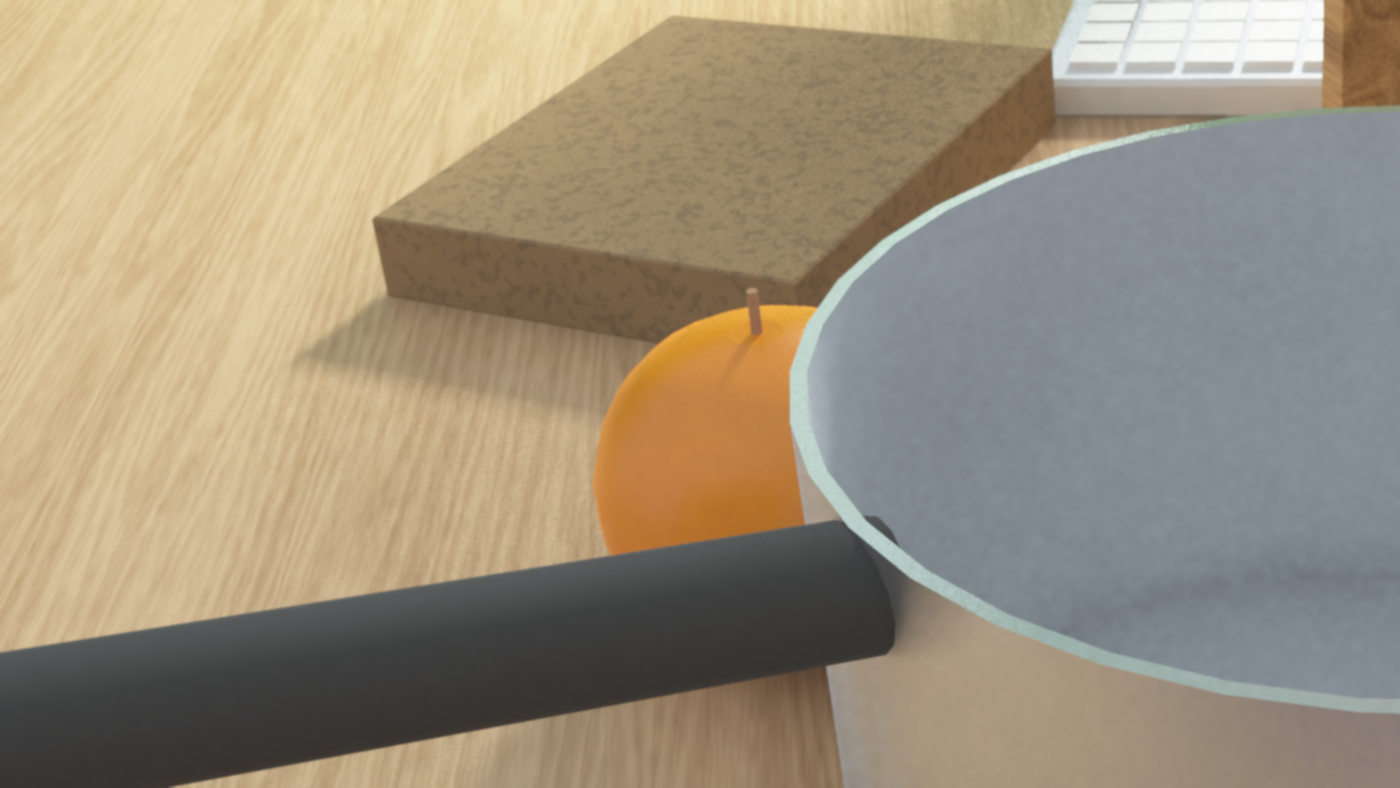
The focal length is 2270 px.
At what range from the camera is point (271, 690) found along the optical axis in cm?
30.7

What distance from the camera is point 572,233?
26.14 inches

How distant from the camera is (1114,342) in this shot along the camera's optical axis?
477 mm

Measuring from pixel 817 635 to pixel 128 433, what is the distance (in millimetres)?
359

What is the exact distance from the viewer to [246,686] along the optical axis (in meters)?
0.306

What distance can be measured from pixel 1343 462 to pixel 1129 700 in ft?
0.670

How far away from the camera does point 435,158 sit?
0.800 meters

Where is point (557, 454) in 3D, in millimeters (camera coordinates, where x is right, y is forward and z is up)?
(-38, 608, -16)

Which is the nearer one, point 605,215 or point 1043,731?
point 1043,731

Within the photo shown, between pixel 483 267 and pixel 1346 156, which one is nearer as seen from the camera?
pixel 1346 156

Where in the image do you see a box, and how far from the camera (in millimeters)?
(713,174), 689 millimeters

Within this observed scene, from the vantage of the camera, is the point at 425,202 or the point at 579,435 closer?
the point at 579,435

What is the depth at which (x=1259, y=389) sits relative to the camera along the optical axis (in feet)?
1.603

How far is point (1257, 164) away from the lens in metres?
0.465

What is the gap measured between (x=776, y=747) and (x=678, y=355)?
87 mm

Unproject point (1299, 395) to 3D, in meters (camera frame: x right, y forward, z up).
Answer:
(0.129, 0.489, 0.000)

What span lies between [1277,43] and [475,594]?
505 millimetres

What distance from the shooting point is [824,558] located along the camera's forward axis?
1.118 feet
